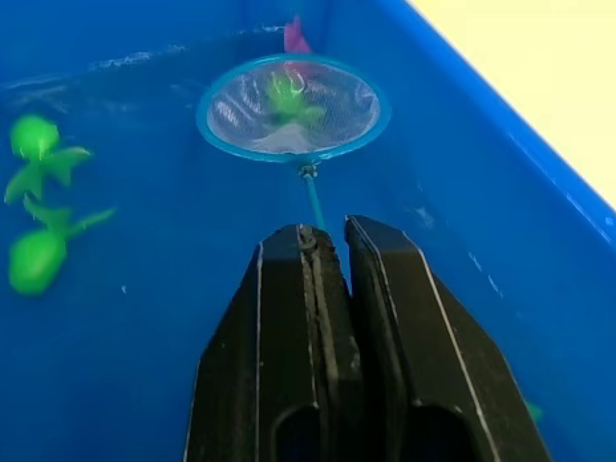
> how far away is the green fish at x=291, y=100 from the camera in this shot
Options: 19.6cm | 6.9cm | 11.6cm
19.6cm
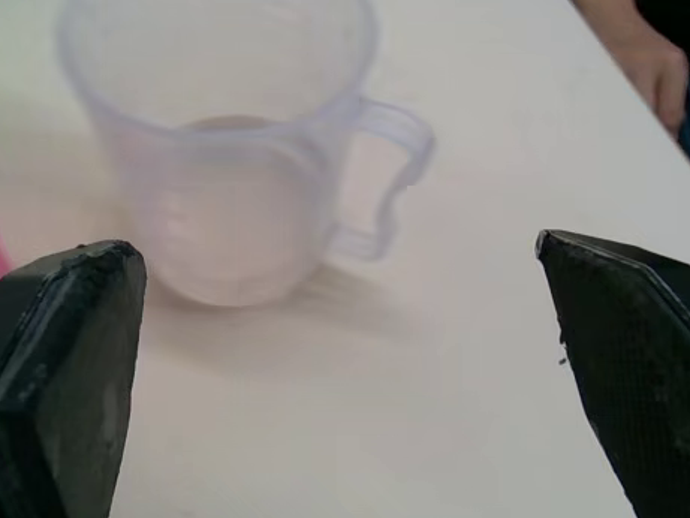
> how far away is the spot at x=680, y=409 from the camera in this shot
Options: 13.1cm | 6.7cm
6.7cm
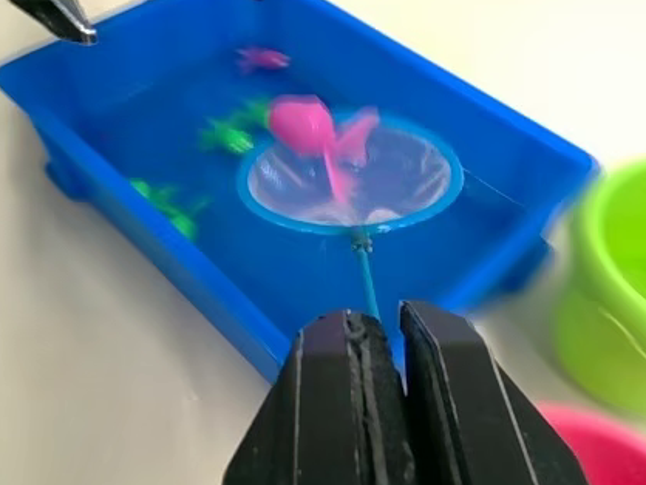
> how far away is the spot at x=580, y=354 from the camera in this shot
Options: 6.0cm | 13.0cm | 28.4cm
28.4cm
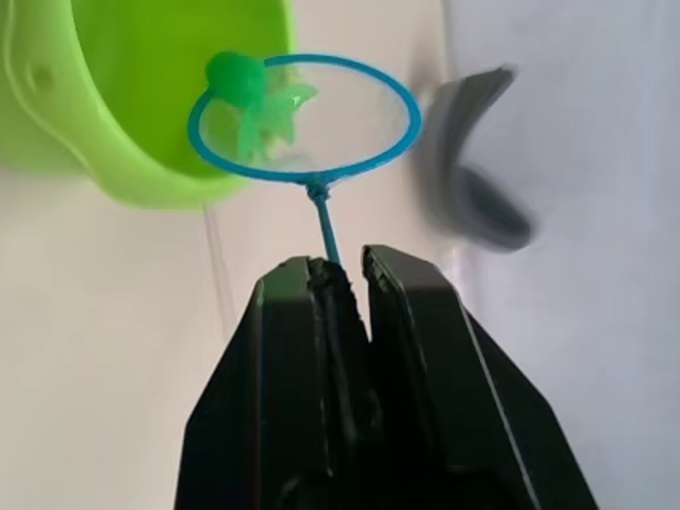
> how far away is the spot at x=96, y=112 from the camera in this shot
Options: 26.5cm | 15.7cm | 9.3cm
15.7cm
